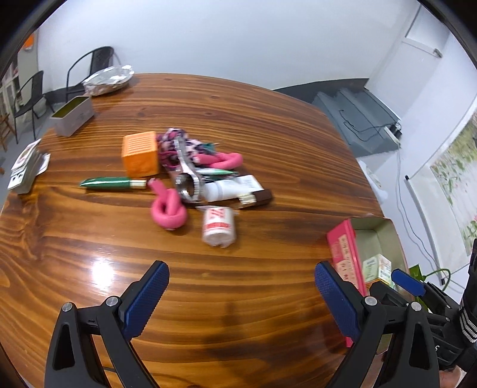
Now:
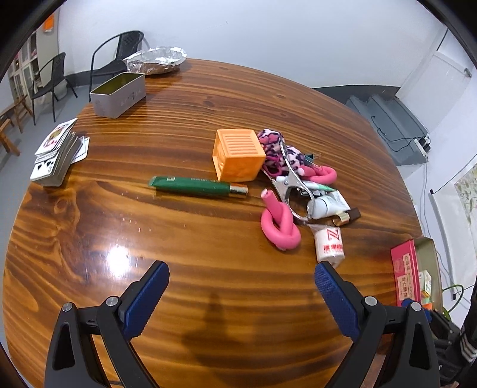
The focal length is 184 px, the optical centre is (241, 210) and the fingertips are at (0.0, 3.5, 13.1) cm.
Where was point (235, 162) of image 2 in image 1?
[133, 160]
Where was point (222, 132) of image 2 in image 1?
[129, 137]
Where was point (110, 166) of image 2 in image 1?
[61, 174]
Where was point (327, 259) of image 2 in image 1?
[210, 238]
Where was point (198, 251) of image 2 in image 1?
[106, 233]
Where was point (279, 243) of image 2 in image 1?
[161, 224]
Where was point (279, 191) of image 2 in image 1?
[174, 180]
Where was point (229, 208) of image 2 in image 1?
[133, 198]
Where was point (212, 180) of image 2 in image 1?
[124, 177]
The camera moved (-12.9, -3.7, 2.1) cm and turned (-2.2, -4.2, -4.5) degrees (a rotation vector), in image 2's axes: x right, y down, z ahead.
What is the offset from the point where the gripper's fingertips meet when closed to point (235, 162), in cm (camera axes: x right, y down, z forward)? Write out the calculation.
Match in image 1: (133, 160)
Lens distortion: too large to triangulate
Depth by eye ≈ 21.9 cm
Right of the camera = (x - centre x) × depth / focal length = (235 - 241) × 21.9 / 184 = -0.7 cm
Down from the camera = (y - centre y) × depth / focal length = (162 - 210) × 21.9 / 184 = -5.7 cm
From the fingertips = (right, down, depth) - fingertips = (-0.7, -5.7, 21.9) - (0.0, 3.5, 13.1) = (-0.7, -9.2, 8.8) cm
If I closed now, would that point be between the fingertips? no
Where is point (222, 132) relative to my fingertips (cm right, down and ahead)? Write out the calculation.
Match in image 1: (129, 137)
Lens distortion: too large to triangulate
Depth by eye ≈ 22.5 cm
Right of the camera ≈ -2.5 cm
Down from the camera ≈ -10.1 cm
From the fingertips = (right, down, depth) - fingertips = (-2.5, -10.1, 22.5) - (0.0, 3.5, 13.1) = (-2.5, -13.6, 9.4) cm
If I closed now, would that point be between the fingertips? no
